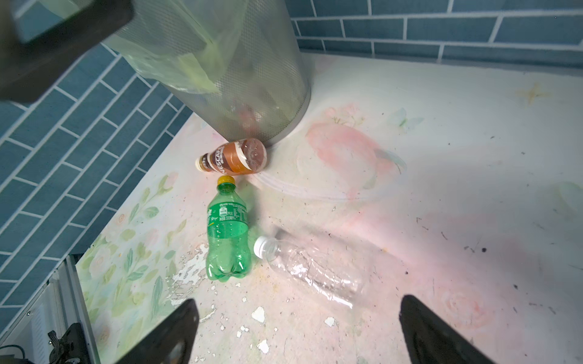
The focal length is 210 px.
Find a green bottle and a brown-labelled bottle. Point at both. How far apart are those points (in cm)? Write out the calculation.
Green bottle: pixel (227, 233), depth ≈ 29.9 cm
Brown-labelled bottle: pixel (235, 158), depth ≈ 34.9 cm
Difference in the image plane ≈ 11.0 cm
Depth difference = 34.9 - 29.9 = 5.0 cm
Total distance = √(difference in the image plane² + depth difference²) = √(11.0² + 5.0²) = 12.1 cm
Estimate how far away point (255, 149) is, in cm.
35.8
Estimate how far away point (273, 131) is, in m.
0.38
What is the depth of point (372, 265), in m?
0.26
